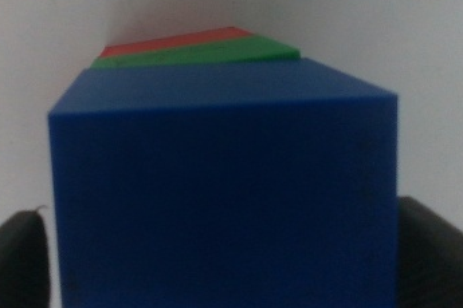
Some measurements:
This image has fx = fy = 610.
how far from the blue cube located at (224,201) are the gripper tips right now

About 3.5 cm.

